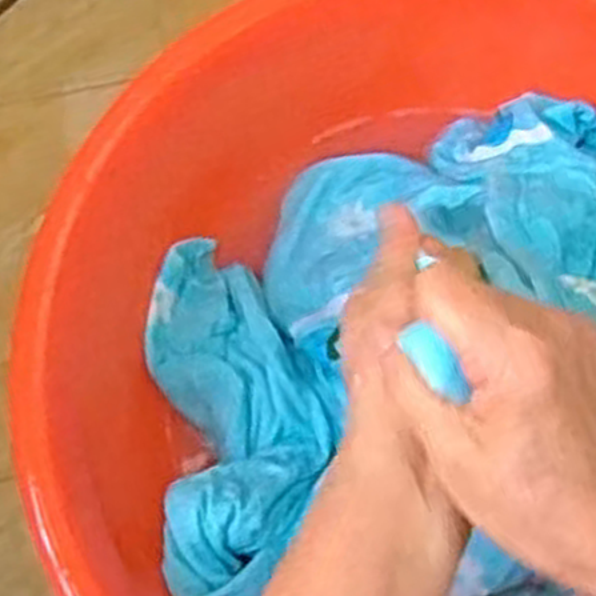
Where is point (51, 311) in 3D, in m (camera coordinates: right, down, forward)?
(-0.153, 0.006, 0.679)

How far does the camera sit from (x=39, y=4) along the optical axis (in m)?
0.922

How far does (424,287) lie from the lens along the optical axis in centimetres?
34.8

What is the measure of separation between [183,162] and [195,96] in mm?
54

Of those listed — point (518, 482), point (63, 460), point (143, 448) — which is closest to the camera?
point (518, 482)

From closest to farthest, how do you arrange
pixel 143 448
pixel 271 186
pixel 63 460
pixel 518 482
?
pixel 518 482 → pixel 63 460 → pixel 143 448 → pixel 271 186

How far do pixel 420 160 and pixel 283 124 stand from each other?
11.8cm

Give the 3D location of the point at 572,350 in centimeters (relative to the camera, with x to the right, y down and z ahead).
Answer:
(9.1, 1.7, 34.3)

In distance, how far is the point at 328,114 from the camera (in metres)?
0.817

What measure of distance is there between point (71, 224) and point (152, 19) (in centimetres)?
28.7

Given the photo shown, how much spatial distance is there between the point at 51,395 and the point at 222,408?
0.469 feet

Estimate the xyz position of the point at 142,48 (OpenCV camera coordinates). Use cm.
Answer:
(-13.5, -21.5, 89.4)

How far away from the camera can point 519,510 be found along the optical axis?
0.343 meters

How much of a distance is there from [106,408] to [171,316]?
0.101 m

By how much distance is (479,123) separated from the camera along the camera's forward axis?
80.4 centimetres

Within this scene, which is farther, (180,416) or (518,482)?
(180,416)

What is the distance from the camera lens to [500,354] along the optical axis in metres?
0.330

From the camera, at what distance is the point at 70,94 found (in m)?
0.890

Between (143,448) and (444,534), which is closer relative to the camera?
(444,534)

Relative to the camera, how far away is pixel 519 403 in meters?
0.331

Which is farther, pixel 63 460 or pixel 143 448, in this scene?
pixel 143 448

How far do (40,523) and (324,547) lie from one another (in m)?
0.336

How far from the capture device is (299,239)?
2.669ft
